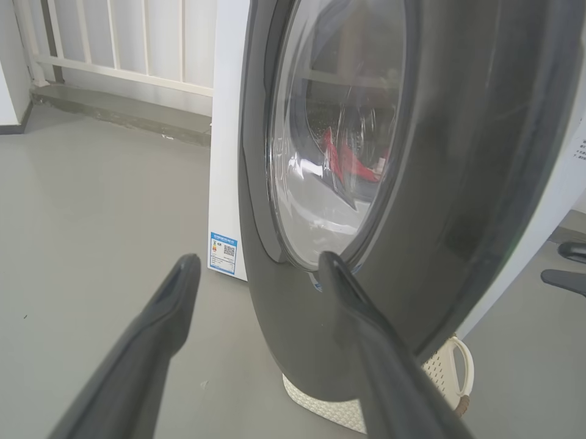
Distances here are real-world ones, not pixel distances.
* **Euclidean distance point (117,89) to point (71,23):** 0.3 m.
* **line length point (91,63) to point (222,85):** 1.2 m.
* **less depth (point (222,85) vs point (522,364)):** Point (222,85).
